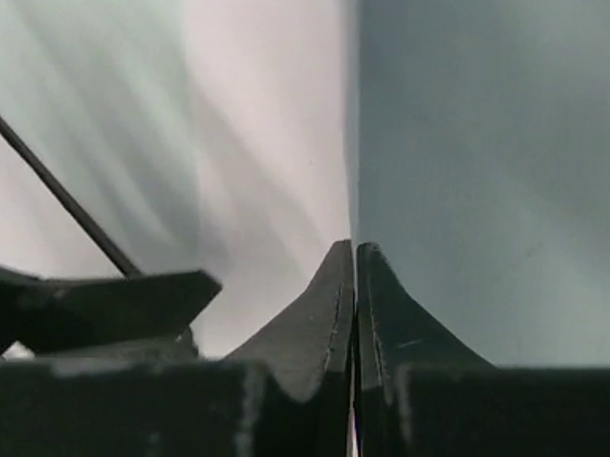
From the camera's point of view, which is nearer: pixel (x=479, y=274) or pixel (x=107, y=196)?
pixel (x=479, y=274)
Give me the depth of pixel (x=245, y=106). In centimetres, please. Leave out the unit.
26.0
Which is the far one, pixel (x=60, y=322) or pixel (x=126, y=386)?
pixel (x=60, y=322)
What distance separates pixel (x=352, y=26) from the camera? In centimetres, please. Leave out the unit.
21.0
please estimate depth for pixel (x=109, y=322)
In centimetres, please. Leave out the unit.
28.6
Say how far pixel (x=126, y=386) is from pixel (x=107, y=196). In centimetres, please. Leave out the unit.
33.8
